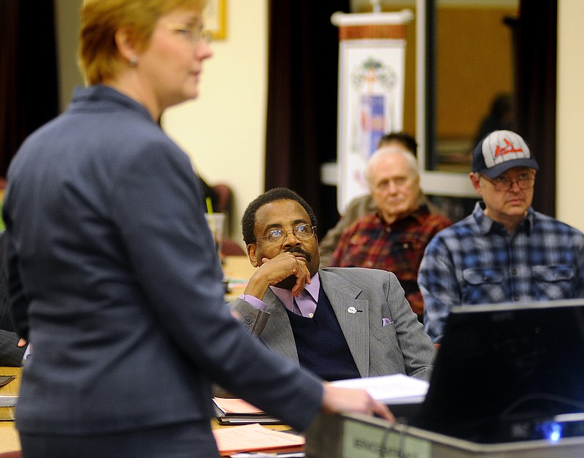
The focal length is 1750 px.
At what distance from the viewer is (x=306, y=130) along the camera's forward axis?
13164 mm

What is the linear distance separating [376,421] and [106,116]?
606mm

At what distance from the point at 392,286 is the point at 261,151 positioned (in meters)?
9.51

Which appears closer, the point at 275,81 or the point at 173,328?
the point at 173,328

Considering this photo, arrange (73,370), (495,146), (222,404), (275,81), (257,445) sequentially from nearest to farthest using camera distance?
1. (73,370)
2. (257,445)
3. (222,404)
4. (495,146)
5. (275,81)

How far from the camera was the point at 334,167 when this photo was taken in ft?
43.4

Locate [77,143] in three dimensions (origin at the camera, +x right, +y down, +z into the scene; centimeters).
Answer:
(-30, -12, 243)

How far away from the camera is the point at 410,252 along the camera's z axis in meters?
7.84

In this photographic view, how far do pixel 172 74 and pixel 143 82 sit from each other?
0.05m

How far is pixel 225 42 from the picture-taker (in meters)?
14.4

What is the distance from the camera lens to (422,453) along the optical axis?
2.54 meters

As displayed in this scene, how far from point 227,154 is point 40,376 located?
1237 cm

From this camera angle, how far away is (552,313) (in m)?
2.78

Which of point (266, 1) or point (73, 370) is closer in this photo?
point (73, 370)

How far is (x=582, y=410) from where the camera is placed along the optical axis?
9.95ft

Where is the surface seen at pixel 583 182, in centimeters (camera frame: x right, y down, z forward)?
(139, -22, 837)

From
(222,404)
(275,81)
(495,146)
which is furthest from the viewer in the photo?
(275,81)

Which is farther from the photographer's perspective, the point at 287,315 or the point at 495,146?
the point at 495,146

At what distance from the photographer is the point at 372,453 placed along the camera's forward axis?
104 inches

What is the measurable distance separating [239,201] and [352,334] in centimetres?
1013

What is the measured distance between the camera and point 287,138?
13.2 m

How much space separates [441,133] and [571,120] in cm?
370

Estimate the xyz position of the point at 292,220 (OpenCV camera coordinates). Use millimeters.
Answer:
(1, -22, 4766)
